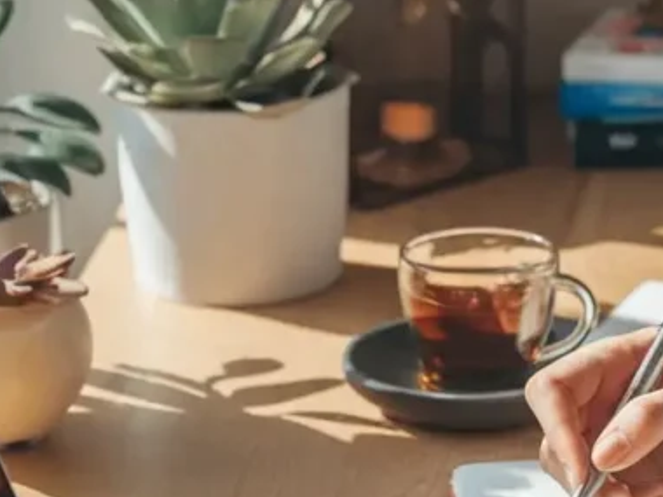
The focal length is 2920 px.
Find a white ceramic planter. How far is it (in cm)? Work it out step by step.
Position in the image: (236, 199)
Edge pixels: (128, 211), (348, 189)
Size in pixels = sqrt((348 - 128)**2 + (211 - 189)**2) = 221 px
Physical size ~ 10.3 cm
Distance = focal length * physical size / size in pixels = 2920 * 10.3 / 221 = 136.1 cm
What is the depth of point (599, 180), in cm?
157.6
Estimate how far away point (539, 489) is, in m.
1.145
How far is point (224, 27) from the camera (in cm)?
131.2
